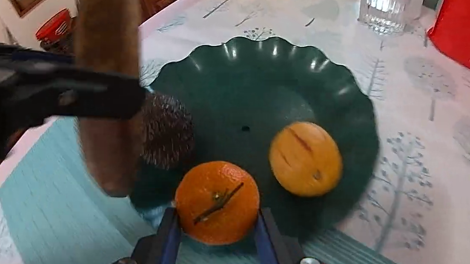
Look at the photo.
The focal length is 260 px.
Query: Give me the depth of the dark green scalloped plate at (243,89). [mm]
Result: 272 mm.
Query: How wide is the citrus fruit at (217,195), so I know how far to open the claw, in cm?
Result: 3.7 cm.
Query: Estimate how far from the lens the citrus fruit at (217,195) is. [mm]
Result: 106 mm.
